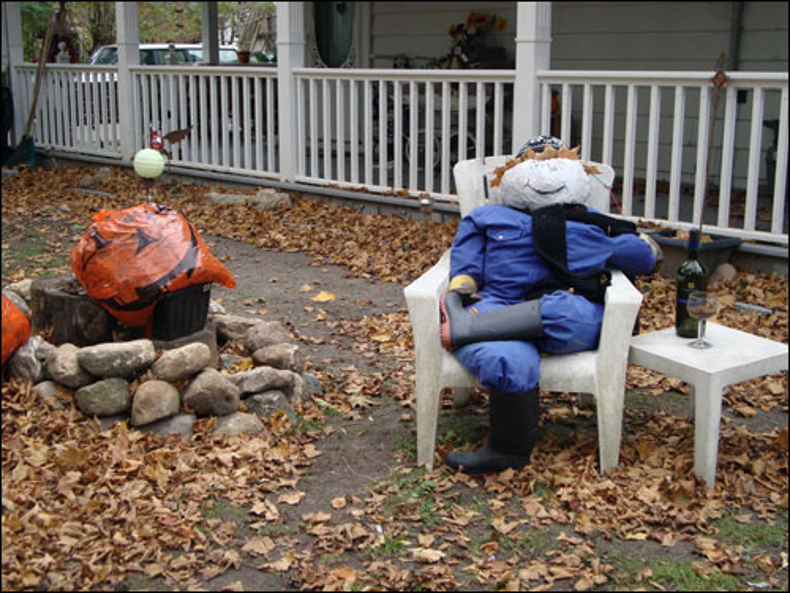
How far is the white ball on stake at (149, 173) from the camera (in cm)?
519.9
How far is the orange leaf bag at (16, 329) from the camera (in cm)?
428.1
